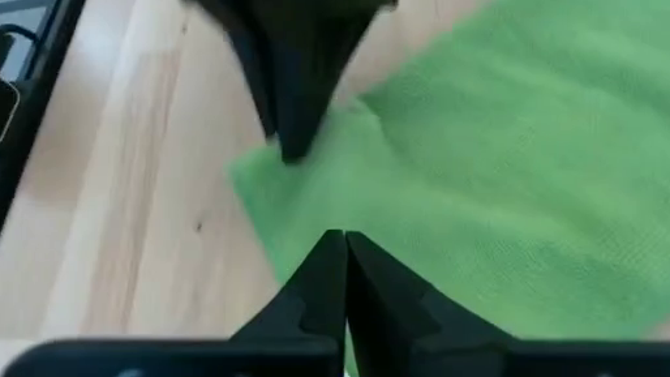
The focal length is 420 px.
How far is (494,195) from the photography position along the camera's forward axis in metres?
0.198

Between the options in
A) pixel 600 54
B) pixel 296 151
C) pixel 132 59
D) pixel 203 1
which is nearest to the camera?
pixel 203 1

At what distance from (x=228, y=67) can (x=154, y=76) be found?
0.051 meters

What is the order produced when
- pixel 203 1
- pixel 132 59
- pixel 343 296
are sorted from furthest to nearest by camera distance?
1. pixel 132 59
2. pixel 203 1
3. pixel 343 296

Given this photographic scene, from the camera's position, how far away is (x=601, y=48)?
0.744ft

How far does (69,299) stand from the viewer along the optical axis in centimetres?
20.2

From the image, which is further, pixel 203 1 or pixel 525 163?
pixel 525 163

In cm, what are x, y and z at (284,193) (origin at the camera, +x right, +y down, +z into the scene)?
(-2.6, 0.3, 21.3)

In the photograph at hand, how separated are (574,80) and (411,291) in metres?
0.197

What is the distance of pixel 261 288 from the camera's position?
0.632ft

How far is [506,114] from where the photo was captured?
217mm

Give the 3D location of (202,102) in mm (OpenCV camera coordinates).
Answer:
(-79, -51, 247)

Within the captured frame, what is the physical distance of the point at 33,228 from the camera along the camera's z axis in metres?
0.224

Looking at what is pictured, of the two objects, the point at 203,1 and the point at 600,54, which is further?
the point at 600,54

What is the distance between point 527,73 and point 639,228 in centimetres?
9.1

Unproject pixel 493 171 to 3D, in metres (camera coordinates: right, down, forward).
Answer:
(0.074, -0.008, 0.204)

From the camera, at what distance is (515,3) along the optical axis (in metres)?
0.248

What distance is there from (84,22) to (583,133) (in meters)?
0.332

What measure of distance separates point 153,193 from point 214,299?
7.2cm

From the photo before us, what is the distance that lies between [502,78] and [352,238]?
6.57 inches

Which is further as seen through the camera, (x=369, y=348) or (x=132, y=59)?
(x=132, y=59)

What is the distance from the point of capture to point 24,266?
21.4cm

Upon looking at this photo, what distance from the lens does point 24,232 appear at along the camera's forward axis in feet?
0.733
